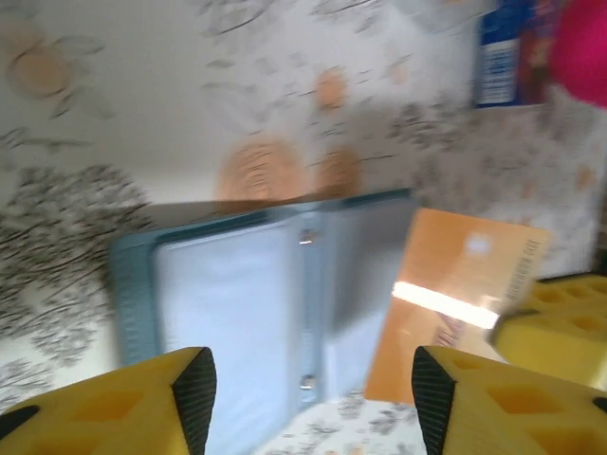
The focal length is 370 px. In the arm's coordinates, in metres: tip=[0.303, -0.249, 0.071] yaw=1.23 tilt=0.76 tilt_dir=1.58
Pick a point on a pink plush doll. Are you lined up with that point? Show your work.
Pink plush doll: at (579, 59)
Where the gripper would land, going straight down: (223, 307)
Gap right in the image ~ 0.311 m
Gap up in the image ~ 0.120 m
Image right, in the arm's axes = (cos(yaw), sin(yaw)) = (cos(1.23), sin(1.23)) = (0.334, 0.942)
Image up, in the arm's axes = (-sin(yaw), cos(yaw)) = (-0.942, 0.334)
Move = gap right * image right + gap up * image up = 0.311 * (0.334, 0.942) + 0.120 * (-0.942, 0.334) = (-0.009, 0.333) m
Target = tip + move = (0.303, -0.249) + (-0.009, 0.333) = (0.294, 0.084) m
Distance to move = sqrt((-0.009)**2 + 0.333**2) = 0.333 m
Lined up (within 0.02 m)? 0.333 >= 0.02, so no
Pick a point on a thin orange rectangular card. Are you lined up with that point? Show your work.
Thin orange rectangular card: at (469, 269)
Where the gripper would land, going straight down: (223, 307)
Gap right in the image ~ 0.077 m
Gap up in the image ~ 0.008 m
Image right, in the arm's axes = (cos(yaw), sin(yaw)) = (cos(1.23), sin(1.23)) = (0.334, 0.942)
Image up, in the arm's axes = (-sin(yaw), cos(yaw)) = (-0.942, 0.334)
Move = gap right * image right + gap up * image up = 0.077 * (0.334, 0.942) + 0.008 * (-0.942, 0.334) = (0.018, 0.075) m
Target = tip + move = (0.303, -0.249) + (0.018, 0.075) = (0.321, -0.174) m
Distance to move = sqrt(0.018**2 + 0.075**2) = 0.077 m
Lined up (within 0.02 m)? 0.077 >= 0.02, so no
